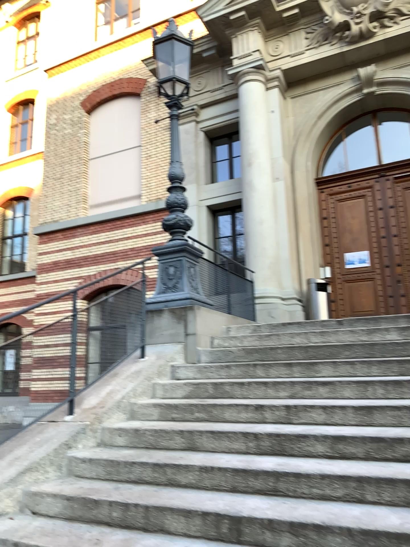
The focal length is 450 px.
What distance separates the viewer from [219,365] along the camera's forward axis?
13.6 feet

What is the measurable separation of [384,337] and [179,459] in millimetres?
2199

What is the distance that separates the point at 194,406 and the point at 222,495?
1.05 meters

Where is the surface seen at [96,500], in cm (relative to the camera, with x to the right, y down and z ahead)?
(-60, 129, 253)

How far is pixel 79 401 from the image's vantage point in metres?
3.60

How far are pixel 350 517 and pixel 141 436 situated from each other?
1598 millimetres

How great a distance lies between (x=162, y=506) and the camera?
7.85ft

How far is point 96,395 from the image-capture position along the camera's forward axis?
3721mm

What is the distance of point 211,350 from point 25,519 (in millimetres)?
2358

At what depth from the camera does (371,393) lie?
3.17 meters

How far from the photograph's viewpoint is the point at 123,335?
412 cm

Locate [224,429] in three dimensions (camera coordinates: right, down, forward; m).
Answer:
(0.13, 1.09, 3.06)

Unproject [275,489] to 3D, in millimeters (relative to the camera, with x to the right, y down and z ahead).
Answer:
(375, 1165, 2393)

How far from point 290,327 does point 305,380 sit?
4.89ft

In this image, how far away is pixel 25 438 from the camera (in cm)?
315

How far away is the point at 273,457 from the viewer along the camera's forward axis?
273 centimetres

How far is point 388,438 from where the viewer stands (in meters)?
2.57
